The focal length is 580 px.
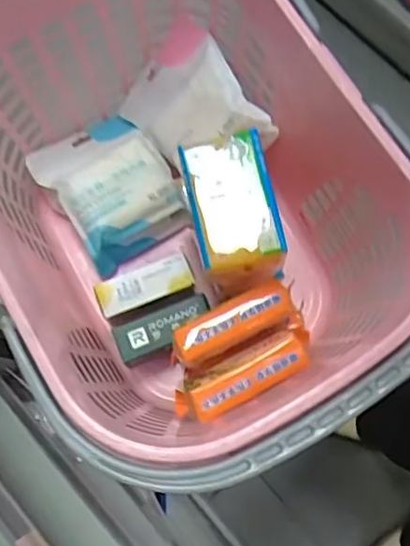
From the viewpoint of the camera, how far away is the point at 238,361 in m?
0.498

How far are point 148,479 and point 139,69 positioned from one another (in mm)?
407

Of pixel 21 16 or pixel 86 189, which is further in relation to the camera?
pixel 86 189

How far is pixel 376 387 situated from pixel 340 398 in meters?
0.024

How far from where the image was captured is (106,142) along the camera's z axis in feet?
2.087

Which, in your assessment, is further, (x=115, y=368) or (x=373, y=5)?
(x=373, y=5)

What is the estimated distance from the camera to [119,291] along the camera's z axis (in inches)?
22.45

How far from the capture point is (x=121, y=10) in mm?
519

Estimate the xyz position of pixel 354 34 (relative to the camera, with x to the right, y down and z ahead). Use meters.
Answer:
(0.305, -0.489, 1.181)

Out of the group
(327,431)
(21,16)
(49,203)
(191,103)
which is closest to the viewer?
(327,431)

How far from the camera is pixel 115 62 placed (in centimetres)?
57.5

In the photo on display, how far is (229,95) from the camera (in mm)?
546

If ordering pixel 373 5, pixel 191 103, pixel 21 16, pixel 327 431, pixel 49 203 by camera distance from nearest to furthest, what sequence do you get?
pixel 327 431
pixel 21 16
pixel 191 103
pixel 49 203
pixel 373 5

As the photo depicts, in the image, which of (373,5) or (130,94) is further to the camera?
(373,5)

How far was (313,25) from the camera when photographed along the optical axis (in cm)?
44.5

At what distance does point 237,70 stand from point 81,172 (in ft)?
0.623

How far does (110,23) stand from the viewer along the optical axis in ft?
1.742

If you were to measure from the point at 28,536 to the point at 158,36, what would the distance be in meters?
0.443

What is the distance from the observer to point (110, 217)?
1.910 ft

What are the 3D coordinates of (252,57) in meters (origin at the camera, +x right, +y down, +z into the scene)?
(0.043, -0.197, 0.524)

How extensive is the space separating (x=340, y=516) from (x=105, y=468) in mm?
775

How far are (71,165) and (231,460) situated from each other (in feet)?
1.203

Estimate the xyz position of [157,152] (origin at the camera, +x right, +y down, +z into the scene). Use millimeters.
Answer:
(-52, -131, 624)
